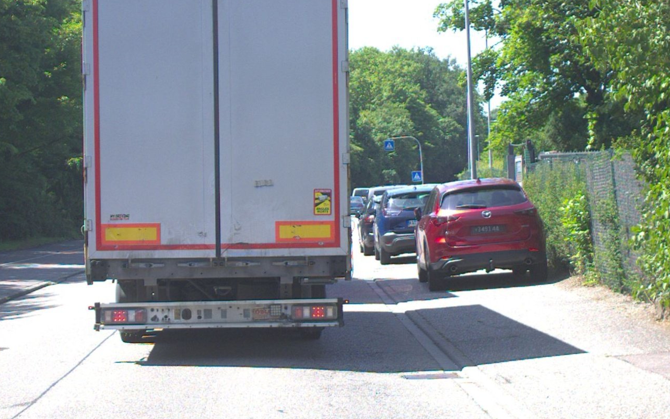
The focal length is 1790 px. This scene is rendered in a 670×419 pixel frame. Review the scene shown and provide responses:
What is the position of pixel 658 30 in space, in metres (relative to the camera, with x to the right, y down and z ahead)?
(2.69, -1.47, 14.96)

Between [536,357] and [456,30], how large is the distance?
39147mm

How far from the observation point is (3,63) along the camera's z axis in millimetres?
50576

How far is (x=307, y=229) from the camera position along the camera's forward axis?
54.4 ft

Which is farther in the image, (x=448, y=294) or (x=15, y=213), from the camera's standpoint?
(x=15, y=213)

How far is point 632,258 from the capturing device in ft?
74.3

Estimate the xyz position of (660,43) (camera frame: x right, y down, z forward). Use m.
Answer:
(2.66, -1.35, 14.72)

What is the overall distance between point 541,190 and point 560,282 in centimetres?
541

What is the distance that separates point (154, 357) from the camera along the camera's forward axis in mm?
17533

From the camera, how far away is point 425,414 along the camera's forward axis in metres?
13.1

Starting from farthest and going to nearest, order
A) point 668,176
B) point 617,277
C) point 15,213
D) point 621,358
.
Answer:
point 15,213
point 617,277
point 668,176
point 621,358

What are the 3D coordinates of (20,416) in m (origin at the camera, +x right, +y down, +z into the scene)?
(-2.29, 1.50, 12.95)

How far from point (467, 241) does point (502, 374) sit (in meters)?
11.2

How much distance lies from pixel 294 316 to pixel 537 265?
11.2m

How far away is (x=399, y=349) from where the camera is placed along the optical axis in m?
18.6

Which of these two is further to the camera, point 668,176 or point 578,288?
point 578,288

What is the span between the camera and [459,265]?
27.2 m

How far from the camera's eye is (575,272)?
2851 cm

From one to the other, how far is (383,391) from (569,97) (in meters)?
38.5

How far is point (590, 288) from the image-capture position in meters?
25.4

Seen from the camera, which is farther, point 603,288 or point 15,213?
point 15,213

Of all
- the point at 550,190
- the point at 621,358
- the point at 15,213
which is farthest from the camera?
the point at 15,213

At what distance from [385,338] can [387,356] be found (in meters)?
1.91
